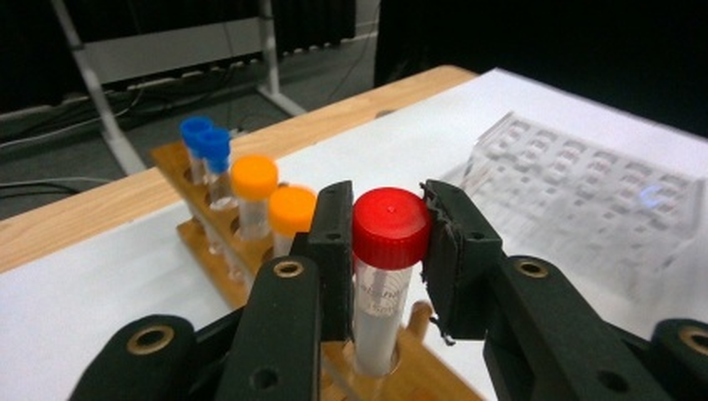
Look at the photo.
In the image, the red screw cap at pixel <391, 218> is, relative to the orange-capped tube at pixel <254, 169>, on the right.
The blue cap at pixel <214, 137> is the target; the vertical direction the red screw cap at pixel <391, 218> needs to travel in the image is up.
In distance from the camera, the red screw cap at pixel <391, 218> compared with the orange-capped tube is closer.
the blue cap at pixel <214, 137> is the destination; in depth from the camera, the red screw cap at pixel <391, 218> goes farther
For the red screw cap at pixel <391, 218> to get to the blue cap at pixel <214, 137>, it must be dragged across the image to the left.
